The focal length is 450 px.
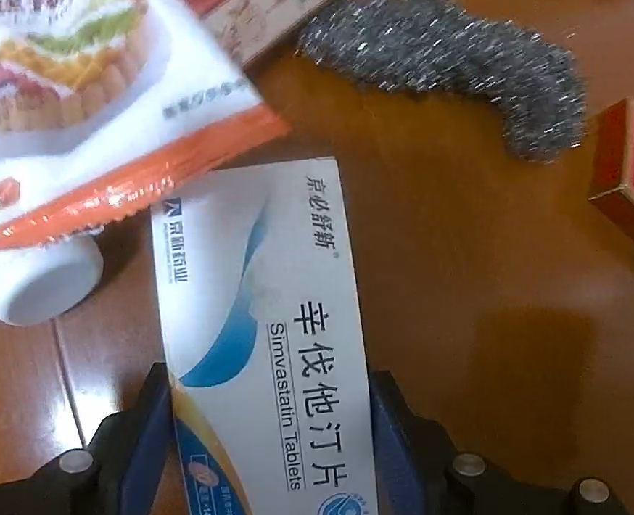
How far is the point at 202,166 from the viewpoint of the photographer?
9.0 cm

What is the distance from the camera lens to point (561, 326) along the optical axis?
0.17 m

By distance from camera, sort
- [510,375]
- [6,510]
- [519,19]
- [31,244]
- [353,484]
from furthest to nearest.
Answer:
[519,19] > [510,375] > [353,484] > [31,244] > [6,510]

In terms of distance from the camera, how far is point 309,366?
0.12 metres

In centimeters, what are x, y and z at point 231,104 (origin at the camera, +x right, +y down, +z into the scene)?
(-1.9, -3.5, 9.5)

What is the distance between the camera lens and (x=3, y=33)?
10.4 centimetres

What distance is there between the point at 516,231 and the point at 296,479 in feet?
0.41

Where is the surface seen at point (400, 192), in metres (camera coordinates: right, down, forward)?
(0.031, -0.024, 0.160)

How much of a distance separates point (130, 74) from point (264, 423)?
0.10 m

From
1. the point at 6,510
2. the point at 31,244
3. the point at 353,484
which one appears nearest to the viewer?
the point at 6,510

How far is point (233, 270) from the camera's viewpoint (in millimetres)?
119

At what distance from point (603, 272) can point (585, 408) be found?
6.2 cm

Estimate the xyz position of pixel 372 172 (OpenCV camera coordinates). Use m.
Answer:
(0.020, -0.030, 0.158)

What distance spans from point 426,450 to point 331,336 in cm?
4.3

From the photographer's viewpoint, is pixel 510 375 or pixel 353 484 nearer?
pixel 353 484

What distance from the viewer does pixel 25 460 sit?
0.387ft

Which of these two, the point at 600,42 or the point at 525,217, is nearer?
the point at 525,217

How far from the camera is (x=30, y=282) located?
0.10m

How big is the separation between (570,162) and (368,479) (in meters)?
0.16

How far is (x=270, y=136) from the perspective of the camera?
94 millimetres

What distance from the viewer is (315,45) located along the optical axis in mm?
153

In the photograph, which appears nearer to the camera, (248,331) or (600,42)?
(248,331)

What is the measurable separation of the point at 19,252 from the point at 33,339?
0.05 meters
